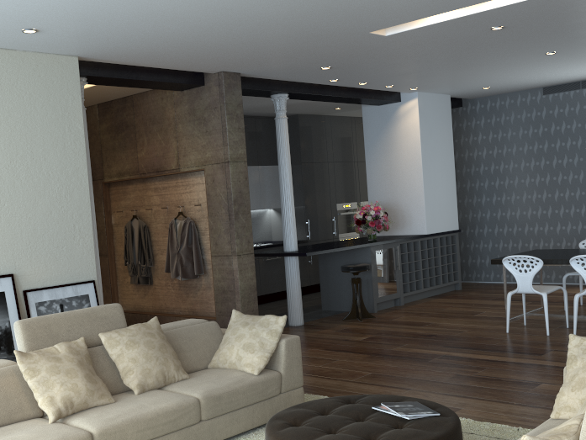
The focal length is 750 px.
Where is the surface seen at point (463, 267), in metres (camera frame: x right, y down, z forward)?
(2.84, 0.79, 12.60)

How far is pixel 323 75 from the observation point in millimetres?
8771

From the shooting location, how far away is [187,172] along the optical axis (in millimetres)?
8452

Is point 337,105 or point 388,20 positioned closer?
point 388,20

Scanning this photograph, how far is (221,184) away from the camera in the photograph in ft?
26.5

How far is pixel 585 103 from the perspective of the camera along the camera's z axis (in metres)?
11.2

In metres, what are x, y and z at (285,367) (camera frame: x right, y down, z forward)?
(-0.05, 1.04, 5.25)

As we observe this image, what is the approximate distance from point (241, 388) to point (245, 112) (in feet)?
23.8

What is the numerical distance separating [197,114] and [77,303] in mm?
2748

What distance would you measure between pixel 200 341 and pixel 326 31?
9.53 feet

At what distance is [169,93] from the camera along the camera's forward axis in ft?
28.1

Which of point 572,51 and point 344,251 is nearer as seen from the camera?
point 572,51

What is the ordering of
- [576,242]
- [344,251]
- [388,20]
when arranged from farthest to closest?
1. [576,242]
2. [344,251]
3. [388,20]

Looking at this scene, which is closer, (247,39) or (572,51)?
(247,39)

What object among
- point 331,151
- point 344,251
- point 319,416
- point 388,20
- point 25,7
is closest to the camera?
point 319,416

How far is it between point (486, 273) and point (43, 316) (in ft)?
29.6

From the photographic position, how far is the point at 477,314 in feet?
30.6

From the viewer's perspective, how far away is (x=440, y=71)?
919 centimetres

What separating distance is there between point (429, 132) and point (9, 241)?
6.80 meters

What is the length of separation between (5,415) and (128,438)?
2.39ft

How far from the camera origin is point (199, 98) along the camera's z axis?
822 centimetres

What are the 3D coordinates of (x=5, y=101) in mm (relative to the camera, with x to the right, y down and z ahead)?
(-2377, -981, 6076)

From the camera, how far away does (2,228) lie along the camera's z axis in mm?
6010
